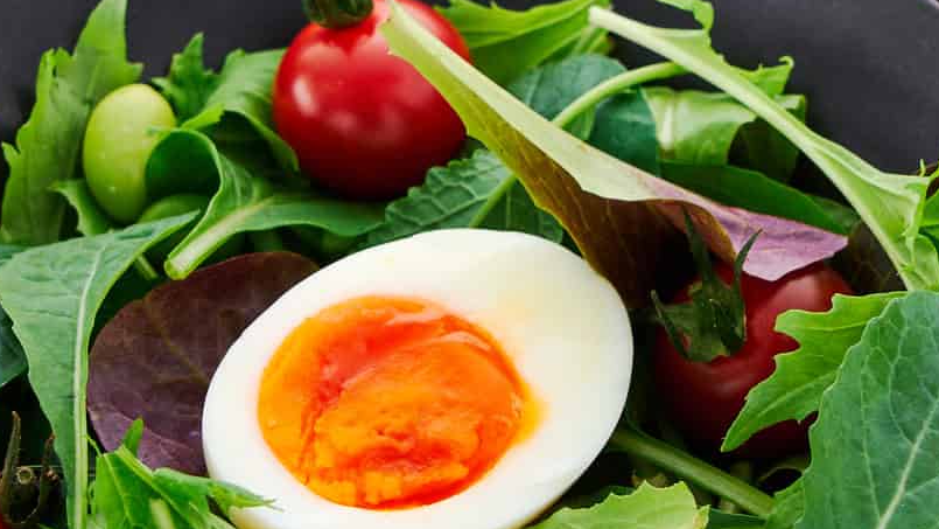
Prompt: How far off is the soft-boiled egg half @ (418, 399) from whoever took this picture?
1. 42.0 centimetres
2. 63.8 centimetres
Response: 1

